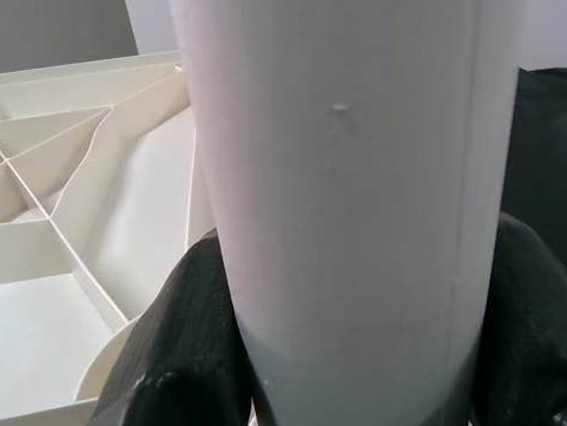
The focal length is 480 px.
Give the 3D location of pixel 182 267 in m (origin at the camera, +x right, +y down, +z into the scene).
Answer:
(-0.015, 0.008, 0.074)

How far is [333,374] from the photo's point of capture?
6.0 cm

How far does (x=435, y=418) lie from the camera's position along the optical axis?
64mm

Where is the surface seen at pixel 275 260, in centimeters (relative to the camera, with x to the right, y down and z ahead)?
(-0.1, 0.5, 5.6)

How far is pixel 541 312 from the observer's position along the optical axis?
0.187 ft

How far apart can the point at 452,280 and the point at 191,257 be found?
3.9 centimetres

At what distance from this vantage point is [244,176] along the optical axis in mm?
55

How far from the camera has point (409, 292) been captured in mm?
55

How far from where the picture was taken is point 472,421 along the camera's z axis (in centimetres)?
7.1

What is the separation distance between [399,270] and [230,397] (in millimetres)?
27

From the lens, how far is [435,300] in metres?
0.056

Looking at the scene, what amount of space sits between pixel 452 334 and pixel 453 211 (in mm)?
16

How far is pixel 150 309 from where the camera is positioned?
0.068m

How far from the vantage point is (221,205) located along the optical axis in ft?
0.195

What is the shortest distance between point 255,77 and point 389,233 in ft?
0.074

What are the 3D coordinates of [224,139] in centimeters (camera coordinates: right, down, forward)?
(-0.7, -0.9, 5.5)

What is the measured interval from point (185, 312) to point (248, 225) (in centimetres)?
1.5
